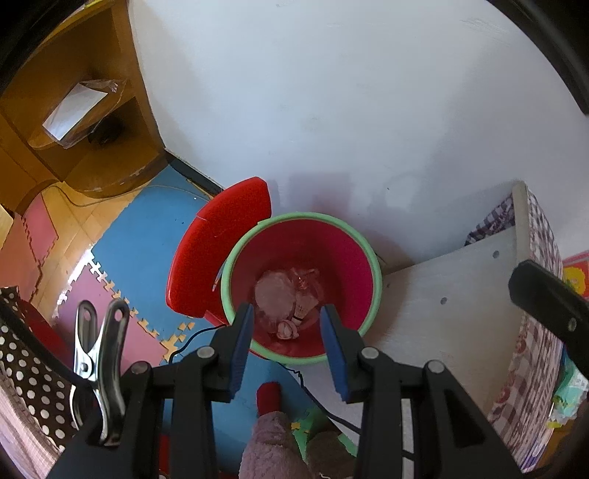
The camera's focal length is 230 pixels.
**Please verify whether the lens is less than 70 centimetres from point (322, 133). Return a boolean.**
True

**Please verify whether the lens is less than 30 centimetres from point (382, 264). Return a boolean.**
False

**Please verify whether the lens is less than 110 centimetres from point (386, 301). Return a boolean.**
True

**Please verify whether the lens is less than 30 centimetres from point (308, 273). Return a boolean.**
False

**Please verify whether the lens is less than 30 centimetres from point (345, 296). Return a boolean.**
False

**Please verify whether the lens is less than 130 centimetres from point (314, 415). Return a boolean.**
True

